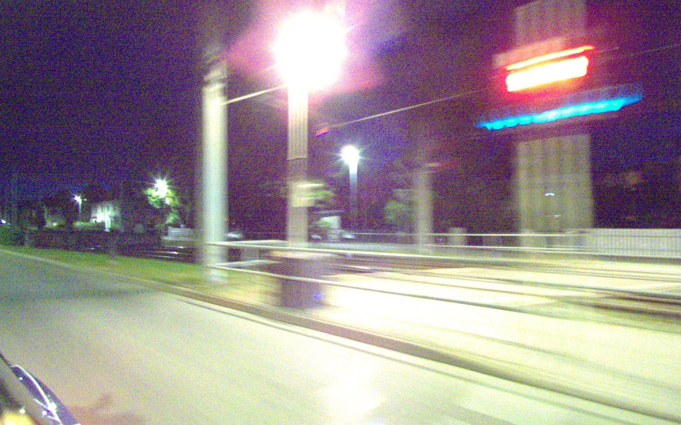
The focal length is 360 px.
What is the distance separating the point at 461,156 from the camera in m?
20.8

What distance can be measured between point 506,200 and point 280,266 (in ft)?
44.7

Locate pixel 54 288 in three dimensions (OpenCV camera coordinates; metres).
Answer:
(-6.63, 1.71, 8.29)

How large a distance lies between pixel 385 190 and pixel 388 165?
5001 millimetres

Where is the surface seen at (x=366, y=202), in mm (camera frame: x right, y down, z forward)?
(3077, -1131, 44288)

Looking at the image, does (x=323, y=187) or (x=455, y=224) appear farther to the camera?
(x=323, y=187)

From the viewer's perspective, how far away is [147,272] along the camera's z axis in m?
10.0

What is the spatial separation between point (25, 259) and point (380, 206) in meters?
26.2

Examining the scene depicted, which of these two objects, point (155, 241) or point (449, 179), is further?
point (155, 241)

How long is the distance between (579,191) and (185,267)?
3085cm

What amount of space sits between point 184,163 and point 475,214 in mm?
37311

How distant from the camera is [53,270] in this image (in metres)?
11.8

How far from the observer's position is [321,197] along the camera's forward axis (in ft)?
93.4

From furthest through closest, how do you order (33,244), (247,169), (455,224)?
(247,169), (33,244), (455,224)

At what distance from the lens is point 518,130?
13012 mm

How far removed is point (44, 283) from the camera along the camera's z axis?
29.7ft

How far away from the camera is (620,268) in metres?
9.90

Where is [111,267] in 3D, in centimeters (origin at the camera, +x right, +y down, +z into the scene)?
(-727, 170, 1140)

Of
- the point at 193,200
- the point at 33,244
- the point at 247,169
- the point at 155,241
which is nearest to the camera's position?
the point at 33,244

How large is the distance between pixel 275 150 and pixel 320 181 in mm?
5195

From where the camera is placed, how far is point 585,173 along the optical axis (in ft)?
98.4

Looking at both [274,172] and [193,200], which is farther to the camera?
[193,200]

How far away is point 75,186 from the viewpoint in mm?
32306
